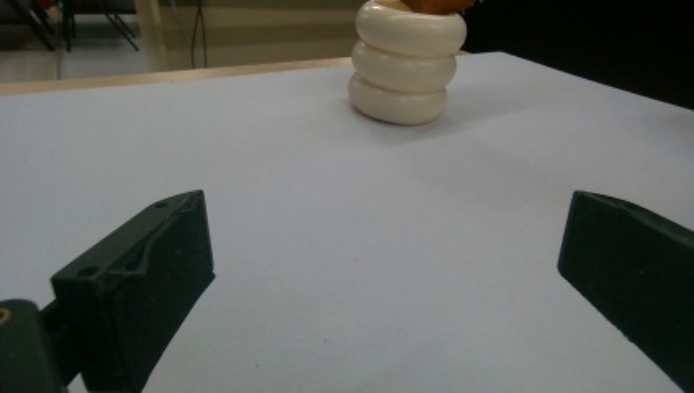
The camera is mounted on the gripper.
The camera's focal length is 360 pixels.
Prompt: which one closer to camera, pixel 148,148 or the cup seen at 406,64?
Response: pixel 148,148

Prompt: How long would a straight line from the cup seen at 406,64 to pixel 148,148 be?
Response: 223 millimeters

Prompt: Find the distance between pixel 522,189 and the camera.
Response: 278 millimeters

